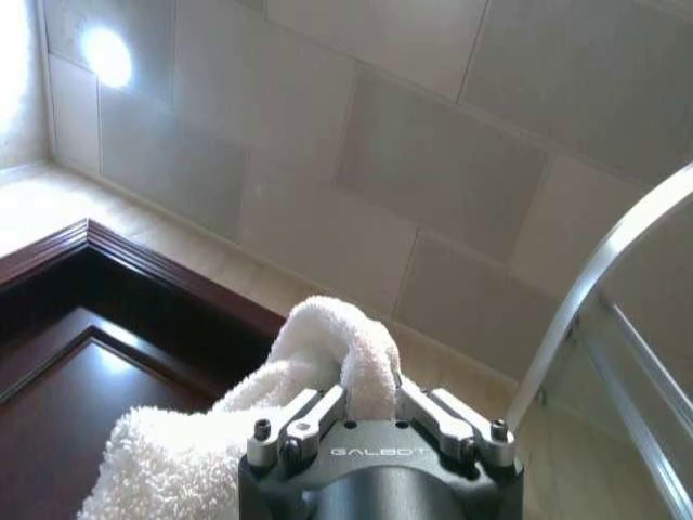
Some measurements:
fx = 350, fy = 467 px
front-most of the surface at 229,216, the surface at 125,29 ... The surface at 125,29.
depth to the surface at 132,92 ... 90.3 cm.
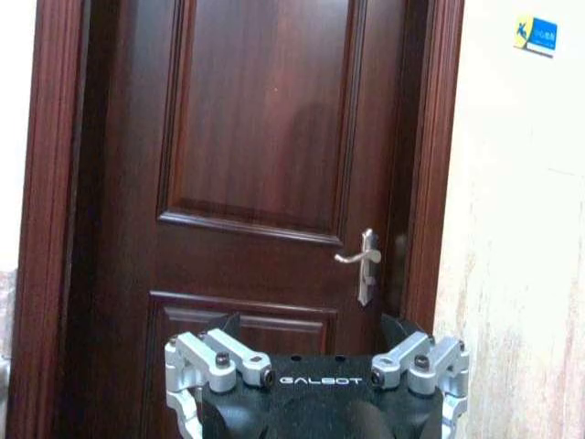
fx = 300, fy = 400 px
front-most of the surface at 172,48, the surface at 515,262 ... The surface at 172,48.
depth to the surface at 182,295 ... 62.6 cm.
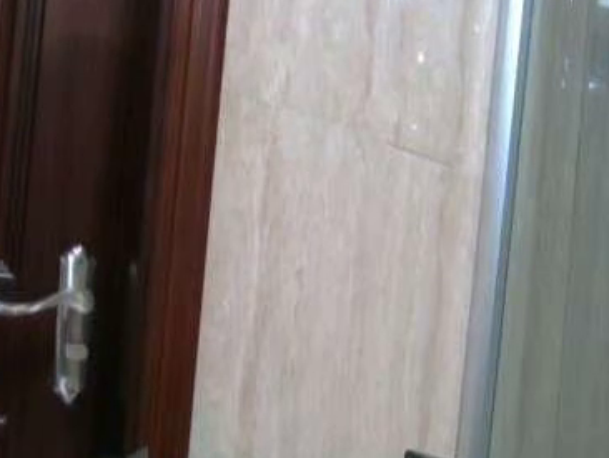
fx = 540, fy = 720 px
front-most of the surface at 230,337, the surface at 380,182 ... The surface at 230,337.
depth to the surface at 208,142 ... 62.1 cm.
